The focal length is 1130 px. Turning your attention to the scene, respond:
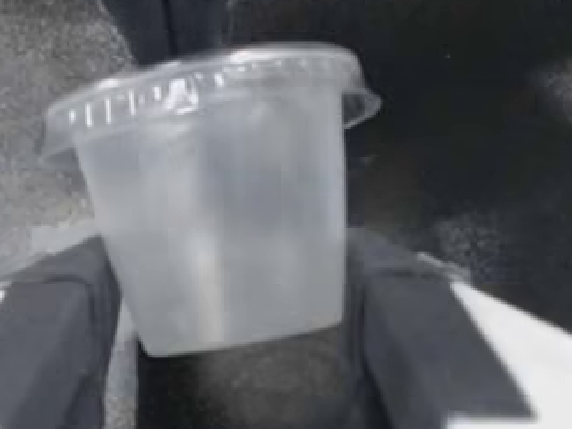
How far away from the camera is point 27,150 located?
0.184m

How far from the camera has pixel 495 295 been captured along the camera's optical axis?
0.158 meters

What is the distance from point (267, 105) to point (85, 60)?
0.084 meters

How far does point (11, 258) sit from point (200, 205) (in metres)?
0.073

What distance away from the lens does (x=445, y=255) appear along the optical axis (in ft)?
0.529

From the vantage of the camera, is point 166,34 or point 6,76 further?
point 6,76

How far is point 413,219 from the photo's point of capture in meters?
0.164

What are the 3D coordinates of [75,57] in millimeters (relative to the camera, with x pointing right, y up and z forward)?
(-35, 26, 189)

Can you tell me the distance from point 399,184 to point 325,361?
0.029 m

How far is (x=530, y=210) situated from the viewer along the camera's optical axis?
0.161m

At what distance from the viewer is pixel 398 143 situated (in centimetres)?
17.0

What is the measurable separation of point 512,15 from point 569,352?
99mm

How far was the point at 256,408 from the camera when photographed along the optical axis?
159 millimetres

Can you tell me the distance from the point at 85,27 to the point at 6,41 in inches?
0.58

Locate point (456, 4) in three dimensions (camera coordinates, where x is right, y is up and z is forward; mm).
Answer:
(26, 32, 177)

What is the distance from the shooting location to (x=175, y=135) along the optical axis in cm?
11.1

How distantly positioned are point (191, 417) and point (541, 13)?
0.080m

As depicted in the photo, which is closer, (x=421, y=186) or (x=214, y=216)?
(x=214, y=216)

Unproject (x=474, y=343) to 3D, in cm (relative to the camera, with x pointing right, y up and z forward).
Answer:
(1.4, -1.0, 8.6)

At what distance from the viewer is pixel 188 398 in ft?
0.530
